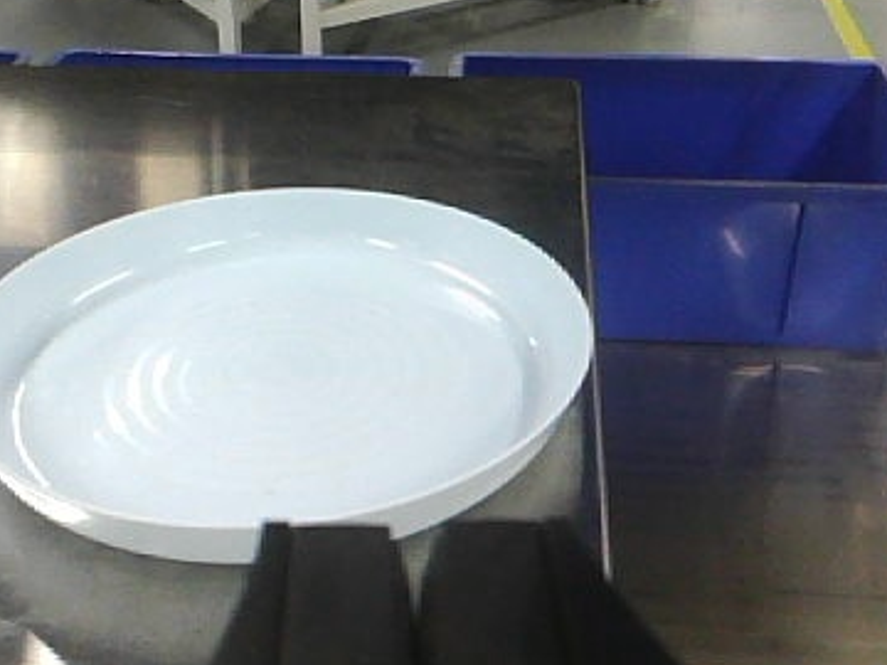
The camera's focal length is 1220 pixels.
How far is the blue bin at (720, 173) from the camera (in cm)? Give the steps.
Actual size ~ 25.9 cm
Endpoints: (716, 340), (723, 59)
Size in pixels = sqrt((723 - 716)**2 + (340 - 59)**2) = 281 px
Distance = focal length * actual size / size in pixels = 1220 * 25.9 / 281 = 112.4 cm
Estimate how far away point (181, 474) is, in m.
0.325
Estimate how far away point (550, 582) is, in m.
0.102
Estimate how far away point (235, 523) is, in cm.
27.8
